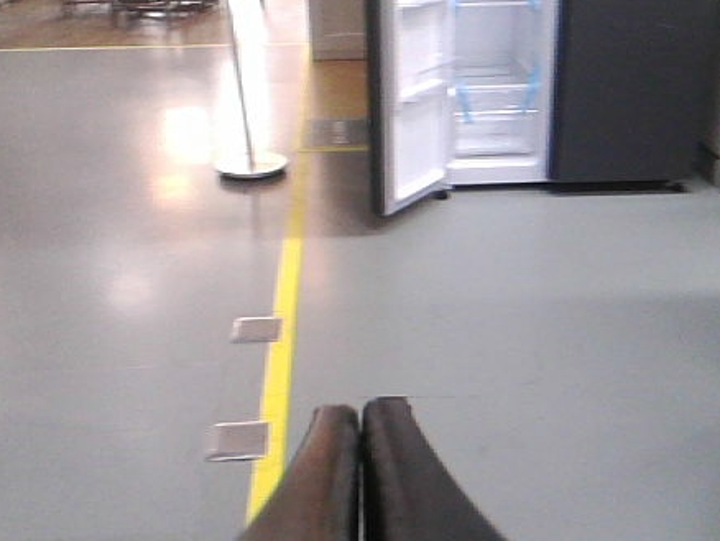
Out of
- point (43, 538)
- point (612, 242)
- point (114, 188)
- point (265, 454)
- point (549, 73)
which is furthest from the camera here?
point (114, 188)

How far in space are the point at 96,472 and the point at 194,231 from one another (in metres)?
1.162

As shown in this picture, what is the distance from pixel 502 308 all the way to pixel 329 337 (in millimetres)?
447

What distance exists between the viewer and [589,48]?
2561mm

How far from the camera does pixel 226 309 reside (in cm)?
208.1

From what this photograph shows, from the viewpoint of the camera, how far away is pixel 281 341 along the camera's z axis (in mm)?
1931

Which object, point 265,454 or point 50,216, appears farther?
point 50,216

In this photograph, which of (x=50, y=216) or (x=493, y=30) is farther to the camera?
(x=493, y=30)

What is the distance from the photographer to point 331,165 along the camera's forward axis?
3117 millimetres

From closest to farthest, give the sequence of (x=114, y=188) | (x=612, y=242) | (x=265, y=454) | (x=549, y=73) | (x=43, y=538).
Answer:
(x=43, y=538)
(x=265, y=454)
(x=612, y=242)
(x=549, y=73)
(x=114, y=188)

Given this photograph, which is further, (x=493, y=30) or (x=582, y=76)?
(x=493, y=30)

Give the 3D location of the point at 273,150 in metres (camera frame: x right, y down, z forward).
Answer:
(-0.355, -0.493, 3.328)

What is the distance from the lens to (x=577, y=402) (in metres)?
1.680

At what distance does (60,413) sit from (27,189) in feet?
5.040

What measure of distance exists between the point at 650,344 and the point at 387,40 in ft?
3.524

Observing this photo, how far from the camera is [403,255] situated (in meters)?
2.344

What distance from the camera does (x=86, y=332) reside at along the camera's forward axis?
2.005 meters

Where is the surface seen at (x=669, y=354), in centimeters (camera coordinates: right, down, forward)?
(69.3, 18.8, 183.7)

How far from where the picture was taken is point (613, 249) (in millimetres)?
2346

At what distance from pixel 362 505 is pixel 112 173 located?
3.201 meters

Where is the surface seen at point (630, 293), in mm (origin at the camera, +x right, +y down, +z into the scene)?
(693, 59, 2099)

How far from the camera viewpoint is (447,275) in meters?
2.222

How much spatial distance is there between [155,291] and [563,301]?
3.525ft
